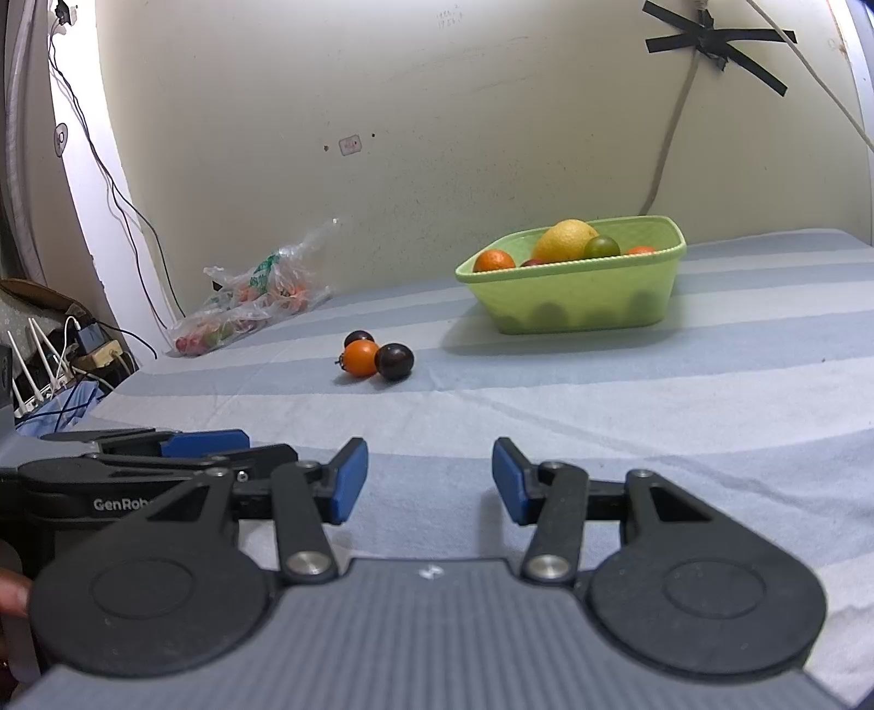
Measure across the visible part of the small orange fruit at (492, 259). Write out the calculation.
True size: about 2.8 cm
Opposite edges: (475, 261), (511, 257)
Apparent size = sqrt((511 - 475)^2 + (261 - 257)^2) = 36 px
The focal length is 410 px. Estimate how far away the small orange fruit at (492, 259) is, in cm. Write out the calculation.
Distance from the camera = focal length * true size / apparent size = 410 * 2.8 / 36 = 31.9 cm
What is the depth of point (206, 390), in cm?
39.3
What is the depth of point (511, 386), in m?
0.239
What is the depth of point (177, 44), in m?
0.484
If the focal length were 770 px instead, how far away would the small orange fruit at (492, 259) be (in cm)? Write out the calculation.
Distance from the camera = focal length * true size / apparent size = 770 * 2.8 / 36 = 59.9 cm
